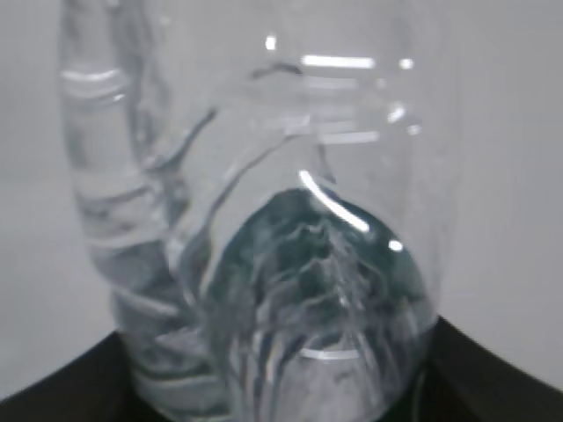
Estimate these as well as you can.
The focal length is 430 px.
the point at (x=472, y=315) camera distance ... 36.4 cm.
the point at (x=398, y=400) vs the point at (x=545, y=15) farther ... The point at (x=545, y=15).
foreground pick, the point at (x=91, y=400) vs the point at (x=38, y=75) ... The point at (x=91, y=400).
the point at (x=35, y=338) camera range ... 23.4 cm.
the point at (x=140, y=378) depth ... 7.4 cm.
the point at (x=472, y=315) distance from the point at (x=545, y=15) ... 26.8 cm.
